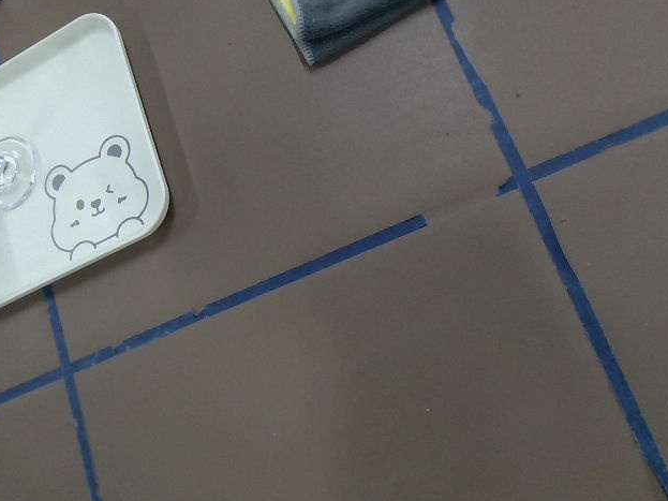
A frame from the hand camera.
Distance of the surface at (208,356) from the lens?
38.8cm
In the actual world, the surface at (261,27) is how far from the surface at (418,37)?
13.4cm
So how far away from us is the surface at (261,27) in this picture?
41.8cm
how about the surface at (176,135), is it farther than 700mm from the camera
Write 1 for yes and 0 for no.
0
